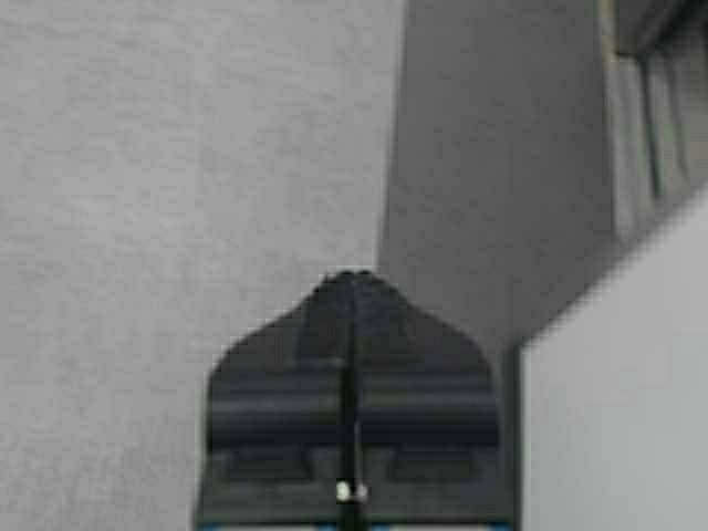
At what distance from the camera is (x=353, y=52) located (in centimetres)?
144.4

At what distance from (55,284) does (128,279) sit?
11.3 cm

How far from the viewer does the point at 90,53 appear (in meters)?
1.340

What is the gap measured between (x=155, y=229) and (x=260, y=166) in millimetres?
225

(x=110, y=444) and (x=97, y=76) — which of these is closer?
(x=110, y=444)

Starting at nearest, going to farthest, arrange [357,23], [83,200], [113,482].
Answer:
1. [113,482]
2. [83,200]
3. [357,23]

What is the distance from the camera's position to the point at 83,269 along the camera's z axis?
1186 millimetres

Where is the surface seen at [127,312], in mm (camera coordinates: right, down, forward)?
(-426, 107, 1176)

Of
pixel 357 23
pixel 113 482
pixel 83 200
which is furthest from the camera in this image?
pixel 357 23

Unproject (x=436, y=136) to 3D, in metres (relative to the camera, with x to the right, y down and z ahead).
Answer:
(0.099, -0.217, 1.382)

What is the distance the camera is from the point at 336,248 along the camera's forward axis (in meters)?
1.298

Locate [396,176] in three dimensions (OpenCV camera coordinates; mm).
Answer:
(21, -134, 1325)

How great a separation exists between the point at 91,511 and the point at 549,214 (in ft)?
2.903

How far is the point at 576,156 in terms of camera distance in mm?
1327

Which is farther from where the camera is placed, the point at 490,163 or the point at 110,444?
the point at 490,163

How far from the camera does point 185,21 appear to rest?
54.81 inches

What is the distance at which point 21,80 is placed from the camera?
129.3cm

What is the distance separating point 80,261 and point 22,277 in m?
0.092

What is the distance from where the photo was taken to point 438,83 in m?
1.436

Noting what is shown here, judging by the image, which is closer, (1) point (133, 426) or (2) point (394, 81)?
(1) point (133, 426)

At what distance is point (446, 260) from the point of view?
1228mm

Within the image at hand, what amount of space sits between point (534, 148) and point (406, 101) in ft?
0.889

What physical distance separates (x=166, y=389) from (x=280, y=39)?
28.29 inches
